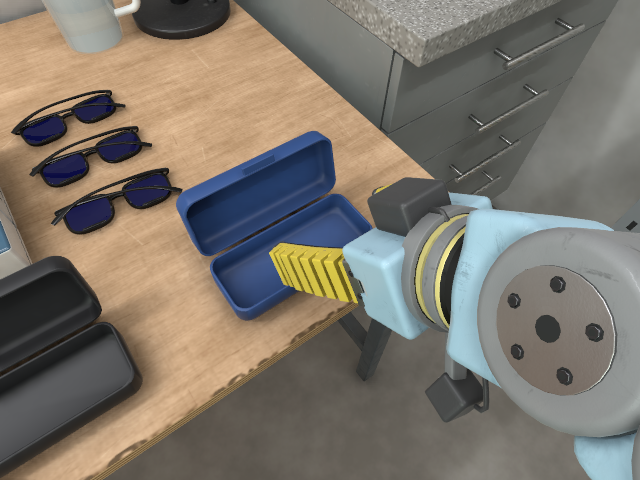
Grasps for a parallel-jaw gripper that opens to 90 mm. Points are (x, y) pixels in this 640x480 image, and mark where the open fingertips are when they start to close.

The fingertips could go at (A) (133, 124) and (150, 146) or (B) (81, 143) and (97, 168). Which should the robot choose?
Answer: B

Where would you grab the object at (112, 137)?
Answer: [[87, 142], [97, 166]]

